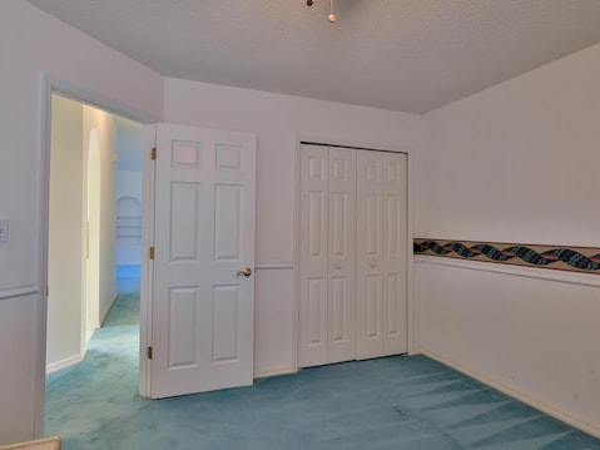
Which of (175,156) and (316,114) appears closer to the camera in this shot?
(175,156)

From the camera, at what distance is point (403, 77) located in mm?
2522

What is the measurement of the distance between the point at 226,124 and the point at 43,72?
123 cm

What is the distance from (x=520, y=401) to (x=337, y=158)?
93.4 inches

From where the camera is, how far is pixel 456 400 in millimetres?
2407

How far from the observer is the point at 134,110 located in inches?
87.9

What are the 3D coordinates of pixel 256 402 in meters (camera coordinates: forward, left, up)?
(2.32, 0.32, -1.27)

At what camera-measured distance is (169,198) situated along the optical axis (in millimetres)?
2405

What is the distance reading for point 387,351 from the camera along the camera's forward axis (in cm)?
323

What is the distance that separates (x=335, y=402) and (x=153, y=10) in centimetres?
271

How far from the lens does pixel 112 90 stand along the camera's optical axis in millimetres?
2100

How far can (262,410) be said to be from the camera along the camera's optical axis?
7.28 feet

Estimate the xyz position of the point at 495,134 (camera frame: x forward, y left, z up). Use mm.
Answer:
(2714, -1598, 739)

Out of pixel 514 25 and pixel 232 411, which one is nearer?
pixel 514 25

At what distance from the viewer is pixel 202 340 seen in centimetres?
248

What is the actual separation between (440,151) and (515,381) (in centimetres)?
206

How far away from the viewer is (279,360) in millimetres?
2797

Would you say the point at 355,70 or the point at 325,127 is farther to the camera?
the point at 325,127

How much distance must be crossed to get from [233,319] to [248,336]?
191 mm

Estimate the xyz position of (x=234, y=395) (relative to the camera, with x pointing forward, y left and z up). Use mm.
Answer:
(2418, 491, -1275)

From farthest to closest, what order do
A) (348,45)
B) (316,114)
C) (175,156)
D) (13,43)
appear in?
(316,114), (175,156), (348,45), (13,43)

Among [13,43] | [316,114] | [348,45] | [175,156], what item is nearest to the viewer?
[13,43]

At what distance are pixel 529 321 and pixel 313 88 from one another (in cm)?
243
